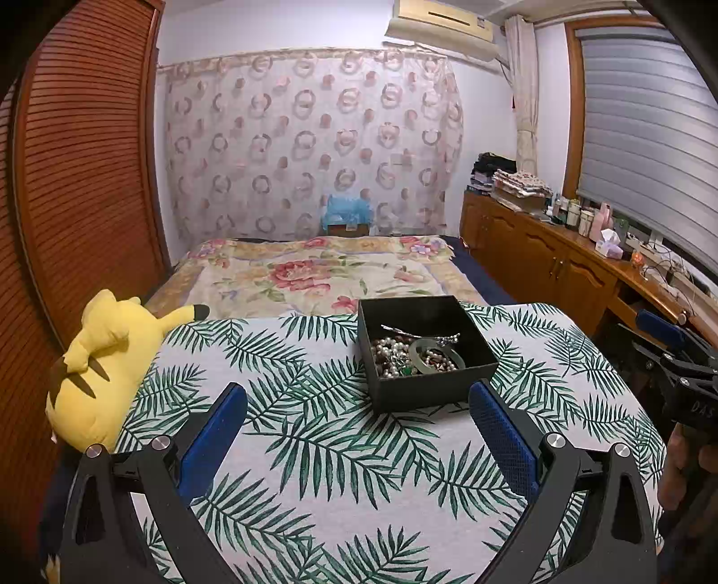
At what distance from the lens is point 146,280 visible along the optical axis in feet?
3.05

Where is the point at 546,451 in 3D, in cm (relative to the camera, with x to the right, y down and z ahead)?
(5.5, 4.2, 5.8)

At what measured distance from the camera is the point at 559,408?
0.26 meters

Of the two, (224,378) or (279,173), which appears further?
(279,173)

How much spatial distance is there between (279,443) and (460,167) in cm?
233.4

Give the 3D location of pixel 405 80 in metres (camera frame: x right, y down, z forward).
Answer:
(0.349, -1.674, 1.530)

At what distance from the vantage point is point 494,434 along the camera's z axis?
83mm

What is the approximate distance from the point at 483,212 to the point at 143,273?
2169mm

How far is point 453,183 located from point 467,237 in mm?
468

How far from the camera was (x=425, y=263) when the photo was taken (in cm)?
128.7

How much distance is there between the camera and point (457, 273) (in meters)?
1.21

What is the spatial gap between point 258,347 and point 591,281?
141.7cm

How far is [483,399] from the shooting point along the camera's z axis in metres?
0.10

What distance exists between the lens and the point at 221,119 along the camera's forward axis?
4.858ft

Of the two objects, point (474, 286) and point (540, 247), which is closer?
point (474, 286)

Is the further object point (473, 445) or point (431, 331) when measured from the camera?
point (431, 331)

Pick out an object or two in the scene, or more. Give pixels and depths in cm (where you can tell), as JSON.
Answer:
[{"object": "flower blanket", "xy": [314, 274], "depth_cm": 113.6}, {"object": "yellow plush toy", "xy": [103, 369]}, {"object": "jewelry box", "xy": [426, 387], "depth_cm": 24.8}, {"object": "pale green bangle", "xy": [433, 355]}]

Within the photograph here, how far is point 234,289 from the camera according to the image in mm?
1006
